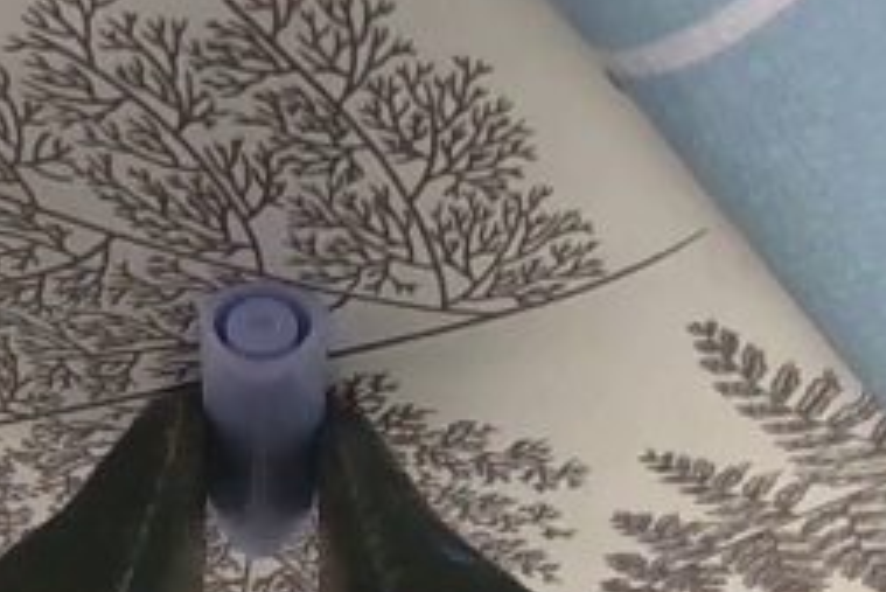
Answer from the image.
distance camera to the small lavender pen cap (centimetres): 12.9
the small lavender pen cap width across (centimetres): 1.1
